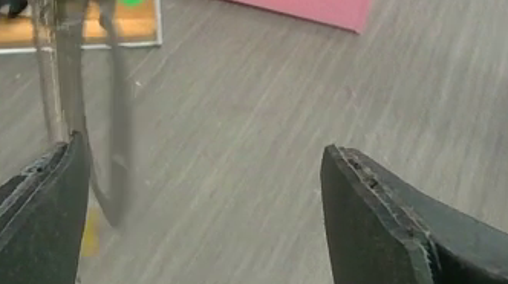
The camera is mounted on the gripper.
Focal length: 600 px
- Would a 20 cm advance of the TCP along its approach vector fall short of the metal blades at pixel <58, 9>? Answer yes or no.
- no
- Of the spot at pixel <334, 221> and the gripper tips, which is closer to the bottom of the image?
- the spot at pixel <334, 221>
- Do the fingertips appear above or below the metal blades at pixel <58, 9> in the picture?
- below
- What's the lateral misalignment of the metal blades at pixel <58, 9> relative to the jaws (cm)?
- 5.3 cm to the left
